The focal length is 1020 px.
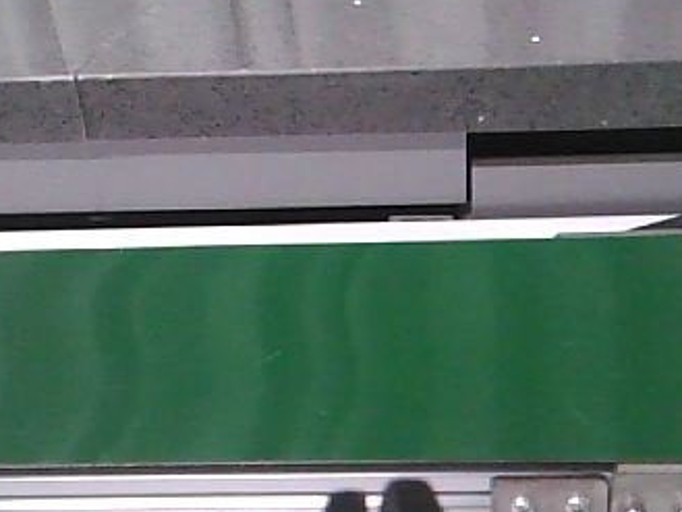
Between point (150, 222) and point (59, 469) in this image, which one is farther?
point (150, 222)

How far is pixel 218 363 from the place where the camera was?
1.167 ft

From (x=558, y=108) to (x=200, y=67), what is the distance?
0.203 m

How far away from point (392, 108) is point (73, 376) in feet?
0.917

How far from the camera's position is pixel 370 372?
34.6 cm

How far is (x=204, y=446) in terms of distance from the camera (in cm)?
31.3

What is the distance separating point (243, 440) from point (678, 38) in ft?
1.291

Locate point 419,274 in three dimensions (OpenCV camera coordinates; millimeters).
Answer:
(31, 7, 405)

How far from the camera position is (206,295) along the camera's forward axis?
40.1 cm

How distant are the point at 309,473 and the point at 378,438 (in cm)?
2.5

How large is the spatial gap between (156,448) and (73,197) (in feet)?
1.121

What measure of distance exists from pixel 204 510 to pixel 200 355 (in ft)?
0.226

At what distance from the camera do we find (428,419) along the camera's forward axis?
31.8 cm

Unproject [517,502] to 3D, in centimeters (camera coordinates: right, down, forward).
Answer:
(5.2, 7.2, 29.6)

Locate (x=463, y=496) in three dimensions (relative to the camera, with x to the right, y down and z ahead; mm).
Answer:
(36, 71, 300)

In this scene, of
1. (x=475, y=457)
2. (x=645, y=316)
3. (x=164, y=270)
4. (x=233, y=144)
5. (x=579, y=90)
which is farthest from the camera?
(x=233, y=144)

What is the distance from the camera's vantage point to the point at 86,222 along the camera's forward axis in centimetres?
63.4

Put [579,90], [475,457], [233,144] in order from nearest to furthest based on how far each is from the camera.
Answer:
[475,457] < [579,90] < [233,144]

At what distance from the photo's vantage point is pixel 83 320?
39.0cm

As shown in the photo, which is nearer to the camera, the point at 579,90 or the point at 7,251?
the point at 7,251

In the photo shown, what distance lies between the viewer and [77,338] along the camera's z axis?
37.8cm

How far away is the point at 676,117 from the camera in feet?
1.842
